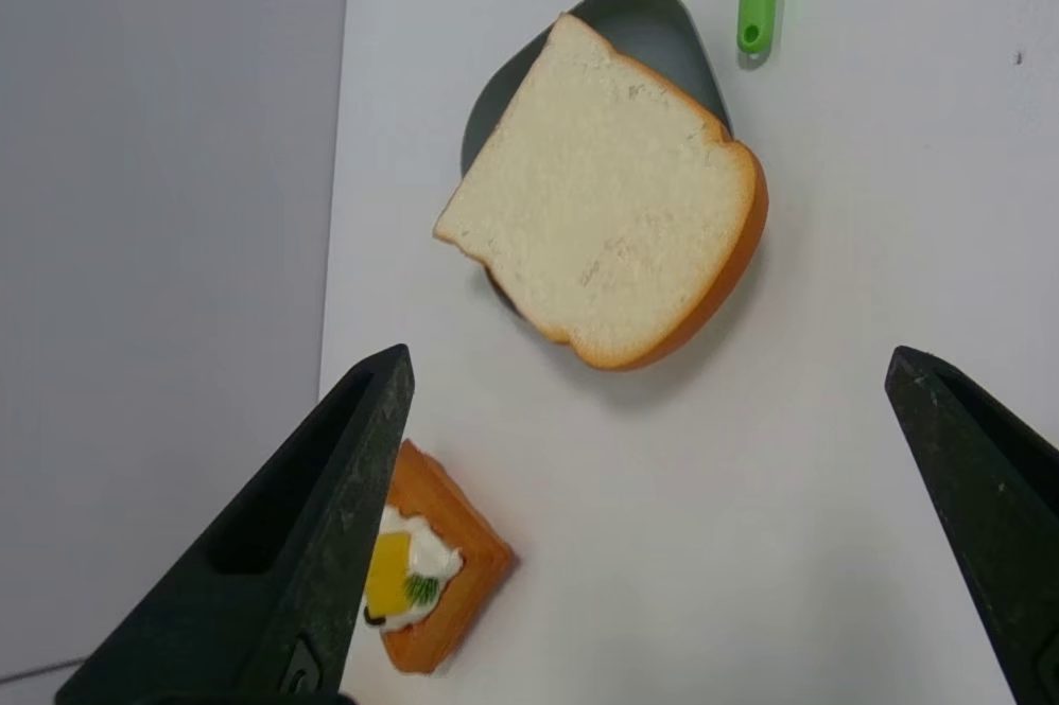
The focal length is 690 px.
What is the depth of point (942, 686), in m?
0.230
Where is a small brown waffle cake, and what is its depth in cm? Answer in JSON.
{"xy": [439, 563], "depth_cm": 31.4}
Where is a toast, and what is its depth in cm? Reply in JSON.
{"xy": [606, 197], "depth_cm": 26.2}
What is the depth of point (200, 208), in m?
0.375
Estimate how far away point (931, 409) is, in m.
0.115
